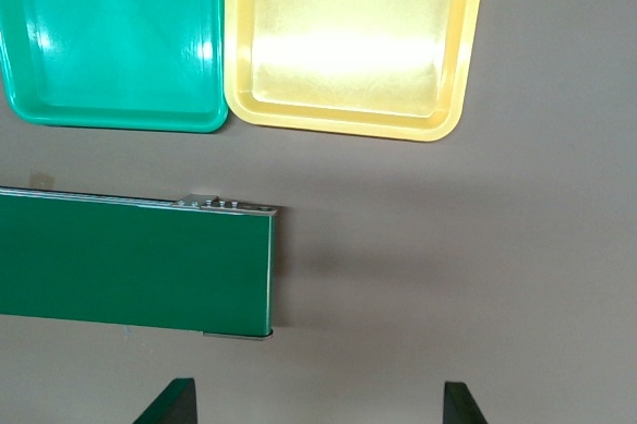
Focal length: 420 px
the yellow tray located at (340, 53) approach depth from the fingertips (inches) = 13.4
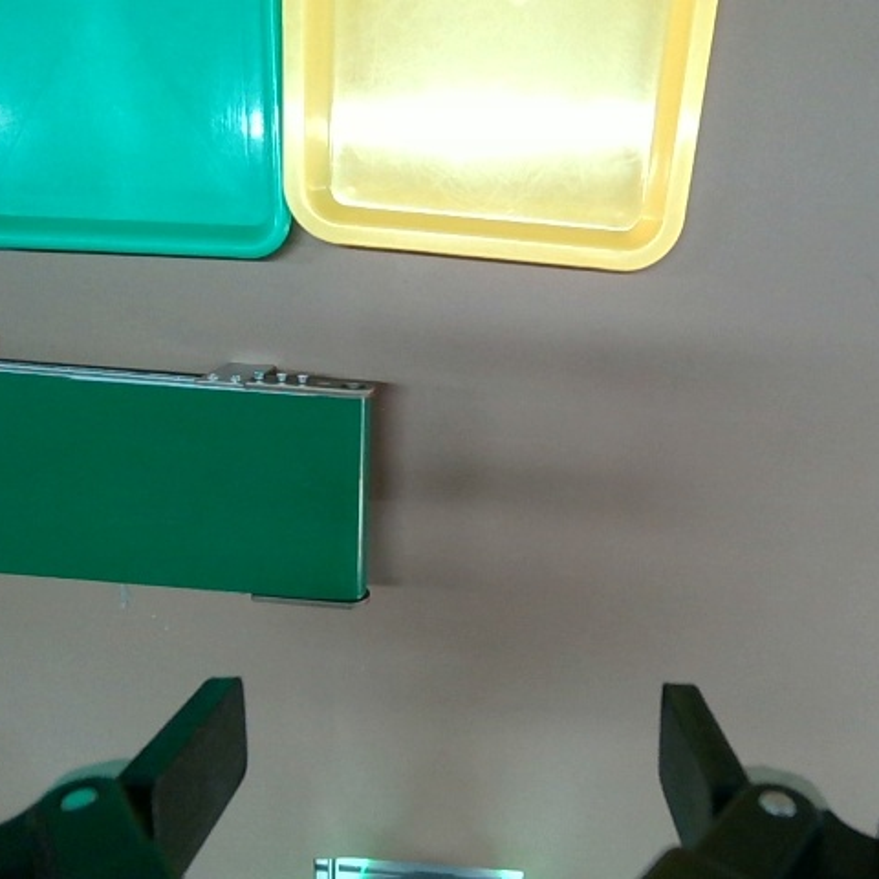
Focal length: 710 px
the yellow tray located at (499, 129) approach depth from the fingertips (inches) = 13.4
